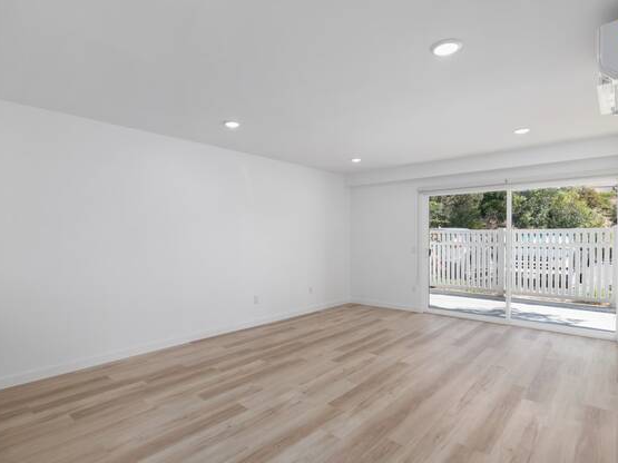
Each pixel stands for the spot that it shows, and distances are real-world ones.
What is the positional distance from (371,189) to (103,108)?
4.50m

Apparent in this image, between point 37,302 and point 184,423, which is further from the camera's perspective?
point 37,302

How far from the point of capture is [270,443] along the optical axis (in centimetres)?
207

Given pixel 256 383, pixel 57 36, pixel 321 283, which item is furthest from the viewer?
pixel 321 283

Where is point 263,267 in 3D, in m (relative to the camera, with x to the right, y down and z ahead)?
(-0.69, 0.54, 5.02)

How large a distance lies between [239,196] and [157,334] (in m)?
2.05

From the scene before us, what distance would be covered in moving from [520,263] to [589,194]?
129 inches

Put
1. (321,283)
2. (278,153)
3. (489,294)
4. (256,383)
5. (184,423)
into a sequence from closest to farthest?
(184,423), (256,383), (278,153), (321,283), (489,294)

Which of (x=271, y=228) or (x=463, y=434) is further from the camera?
(x=271, y=228)

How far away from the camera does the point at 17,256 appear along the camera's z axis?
112 inches

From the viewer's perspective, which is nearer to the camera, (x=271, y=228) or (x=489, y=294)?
(x=271, y=228)

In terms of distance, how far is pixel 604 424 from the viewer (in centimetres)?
236

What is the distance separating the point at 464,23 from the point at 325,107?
4.59 feet

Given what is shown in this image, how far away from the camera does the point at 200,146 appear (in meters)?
4.26

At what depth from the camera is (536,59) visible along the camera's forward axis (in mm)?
2268

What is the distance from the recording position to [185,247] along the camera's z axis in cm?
406

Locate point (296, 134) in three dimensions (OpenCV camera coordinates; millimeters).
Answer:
(-145, -1121, 3894)

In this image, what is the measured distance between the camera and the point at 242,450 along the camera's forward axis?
199cm

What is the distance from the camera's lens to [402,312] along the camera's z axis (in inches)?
226

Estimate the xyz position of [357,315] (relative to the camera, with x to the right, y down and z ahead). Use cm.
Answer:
(78, 136, 549)

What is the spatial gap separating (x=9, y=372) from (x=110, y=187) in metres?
1.84

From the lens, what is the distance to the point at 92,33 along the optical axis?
1.89m

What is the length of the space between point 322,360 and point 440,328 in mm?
2061
